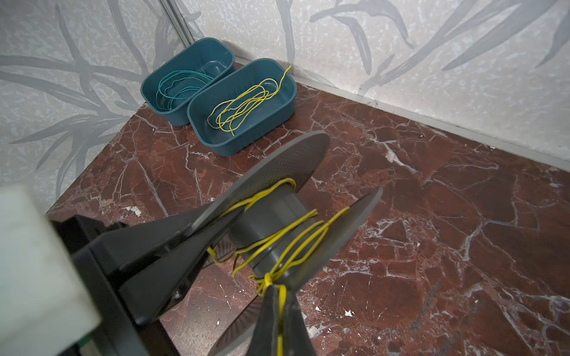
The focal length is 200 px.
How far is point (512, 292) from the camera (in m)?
0.31
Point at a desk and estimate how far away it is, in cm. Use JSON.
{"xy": [447, 246], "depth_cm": 34.6}
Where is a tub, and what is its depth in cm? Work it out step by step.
Pixel: (264, 131)
Edges: (227, 76), (262, 136)
Size in pixels = √((262 - 227)² + (136 - 76)²) = 69 px
Real size ≈ 17.0 cm
Depth = focal length × real size / size in pixels = 200 × 17.0 / 69 = 49.3 cm
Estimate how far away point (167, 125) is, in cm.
54.9
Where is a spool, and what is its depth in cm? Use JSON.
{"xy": [267, 224], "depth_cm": 16.2}
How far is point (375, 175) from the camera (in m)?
0.41
